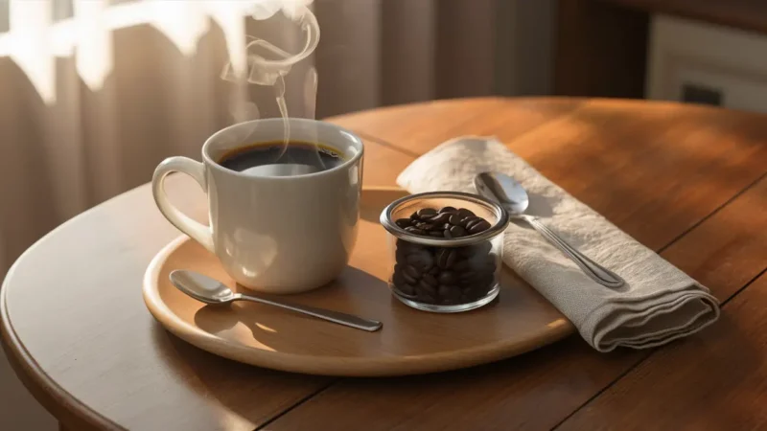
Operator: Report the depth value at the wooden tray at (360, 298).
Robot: 0.970 metres
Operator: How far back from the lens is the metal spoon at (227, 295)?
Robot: 0.958 metres
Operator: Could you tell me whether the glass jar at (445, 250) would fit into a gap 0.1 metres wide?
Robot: yep
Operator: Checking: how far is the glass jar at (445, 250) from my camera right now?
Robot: 0.936 metres
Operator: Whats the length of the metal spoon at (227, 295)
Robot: 0.134 metres
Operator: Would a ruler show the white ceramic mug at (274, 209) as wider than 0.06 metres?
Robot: yep
